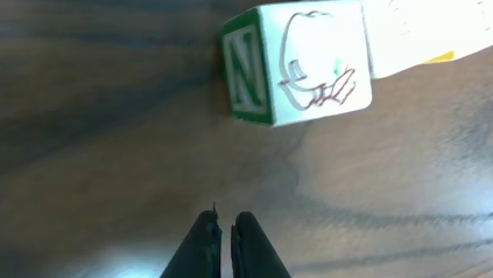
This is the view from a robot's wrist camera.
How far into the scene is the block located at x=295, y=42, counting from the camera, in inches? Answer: Estimated at 3.6 inches.
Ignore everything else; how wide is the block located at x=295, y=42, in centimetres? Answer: Something like 3.8 centimetres.
